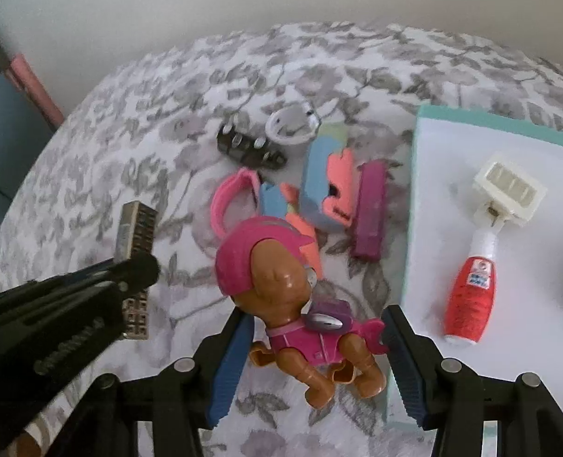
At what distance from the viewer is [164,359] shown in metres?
0.19

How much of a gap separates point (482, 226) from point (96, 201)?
0.41 m

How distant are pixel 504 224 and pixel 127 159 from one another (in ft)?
1.35

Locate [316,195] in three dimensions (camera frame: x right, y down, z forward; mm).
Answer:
(22, -21, 178)

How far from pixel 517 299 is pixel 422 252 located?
76mm

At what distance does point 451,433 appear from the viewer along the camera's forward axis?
0.139 feet

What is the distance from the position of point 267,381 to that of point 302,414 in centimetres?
3.1

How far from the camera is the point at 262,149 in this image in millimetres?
221

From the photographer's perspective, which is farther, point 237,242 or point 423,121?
point 423,121

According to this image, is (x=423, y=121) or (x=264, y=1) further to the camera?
(x=264, y=1)

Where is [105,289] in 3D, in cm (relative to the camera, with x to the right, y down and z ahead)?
(-6.0, 2.0, 8.2)

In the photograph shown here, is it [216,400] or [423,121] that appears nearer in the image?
[216,400]

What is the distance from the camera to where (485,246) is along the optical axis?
143 mm

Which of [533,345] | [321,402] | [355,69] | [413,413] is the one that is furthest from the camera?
[355,69]

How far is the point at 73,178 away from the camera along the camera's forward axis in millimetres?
375

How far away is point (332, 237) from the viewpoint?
19.9 centimetres

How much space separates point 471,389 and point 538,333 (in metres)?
0.13

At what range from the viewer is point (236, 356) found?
8.9cm

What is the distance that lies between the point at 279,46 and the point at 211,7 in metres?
0.25

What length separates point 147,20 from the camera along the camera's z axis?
1.694 ft

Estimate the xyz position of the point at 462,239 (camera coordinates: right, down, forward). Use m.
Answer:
(0.122, 0.007, 0.166)

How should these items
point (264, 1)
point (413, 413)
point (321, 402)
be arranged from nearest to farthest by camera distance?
point (413, 413) → point (321, 402) → point (264, 1)

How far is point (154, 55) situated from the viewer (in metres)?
0.55
